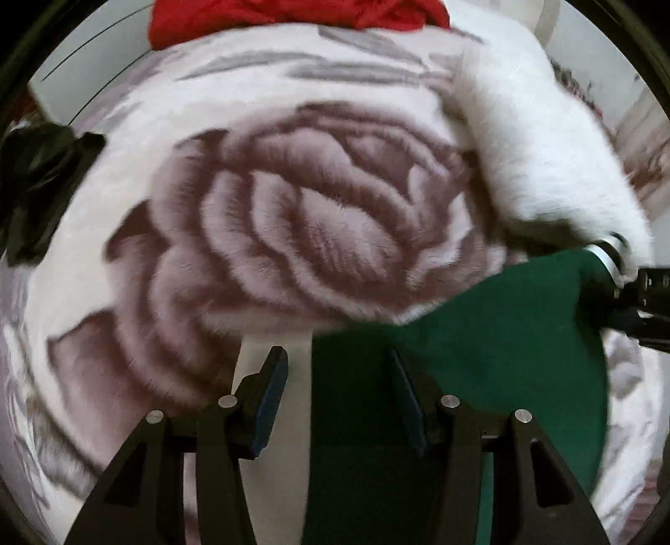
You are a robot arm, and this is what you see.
Question: distance from camera to the surface at (168, 398)? In inches, please.
Answer: Maybe 4.8 inches.

Question: Please report the distance between the lens and the surface at (170, 237). In inches, please.
Answer: Roughly 6.1 inches.

Question: Would you say the surface at (422, 383) is behind the surface at (141, 357), depth-wise, from the camera's view?
Answer: no

Question: What's the z-distance of the surface at (176, 203) from the camera? In inches, please.
Answer: I'd estimate 6.5 inches.

Question: Is the surface at (258, 436) nearer to the camera than the surface at (202, 230), or the other way round?
Answer: The surface at (258, 436) sits closer.

